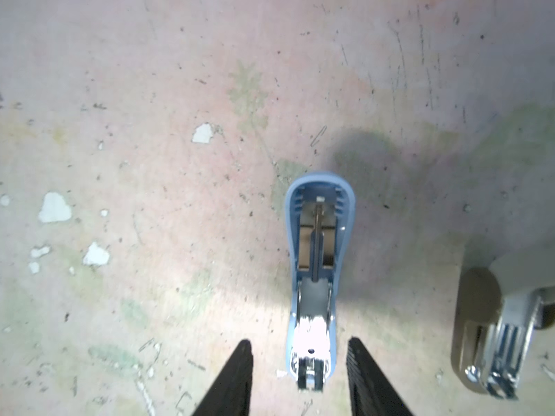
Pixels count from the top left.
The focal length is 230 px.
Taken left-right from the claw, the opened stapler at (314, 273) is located 10 millimeters to the right.
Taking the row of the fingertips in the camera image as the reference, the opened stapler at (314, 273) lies above it.
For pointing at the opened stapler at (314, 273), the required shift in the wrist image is up.
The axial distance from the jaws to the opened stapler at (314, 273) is 28 millimeters.
